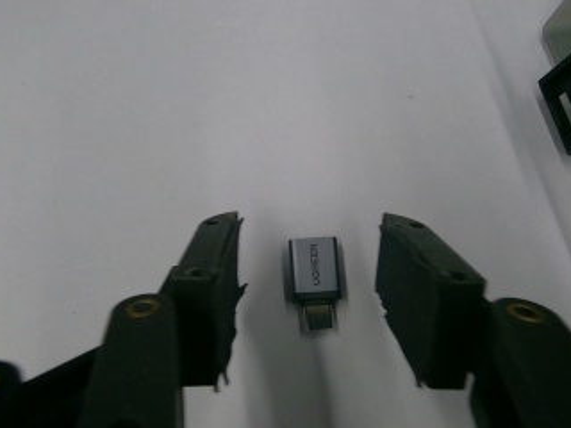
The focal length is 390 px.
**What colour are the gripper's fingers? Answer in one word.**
Black

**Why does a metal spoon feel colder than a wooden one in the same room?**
Metal conducts heat away from your hand faster than wood does.

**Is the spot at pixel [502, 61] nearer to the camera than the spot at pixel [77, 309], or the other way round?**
The spot at pixel [77, 309] is in front.

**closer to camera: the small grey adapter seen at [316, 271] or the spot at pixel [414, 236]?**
The spot at pixel [414, 236] is nearer.

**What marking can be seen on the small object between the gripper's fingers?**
It has dark lettering printed along its flat top face.

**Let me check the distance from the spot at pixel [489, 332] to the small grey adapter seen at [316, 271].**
52 millimeters or so.

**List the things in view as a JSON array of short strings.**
["gripper fingers", "small USB adapter", "pale surface", "partly visible object at the right edge"]

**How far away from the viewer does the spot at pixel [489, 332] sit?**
Its depth is about 67 millimeters.

